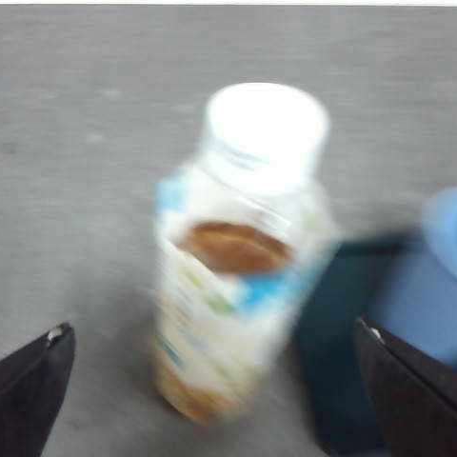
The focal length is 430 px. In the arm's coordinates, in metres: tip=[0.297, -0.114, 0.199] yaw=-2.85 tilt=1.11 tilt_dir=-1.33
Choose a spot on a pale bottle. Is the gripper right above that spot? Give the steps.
Pale bottle: pixel (232, 256)
Going straight down, the gripper lands: below the picture
Offset right in the picture ≈ 0.005 m
Offset up in the picture ≈ 0.031 m
Picture right, in the arm's axes = (cos(yaw), sin(yaw)) = (cos(-2.85), sin(-2.85)) = (-0.958, -0.287)
Picture up, in the arm's axes = (-sin(yaw), cos(yaw)) = (0.287, -0.958)
Move = offset right × picture right + offset up × picture up = 0.005 × (-0.958, -0.287) + 0.031 × (0.287, -0.958) = (0.004, -0.031) m
New position = tip + move = (0.297, -0.114) + (0.004, -0.031) = (0.301, -0.145) m
Length of the move = √(0.004² + (-0.031)²) = 0.031 m
Lined up (within 0.02 m)? 0.031 ≥ 0.02, so no
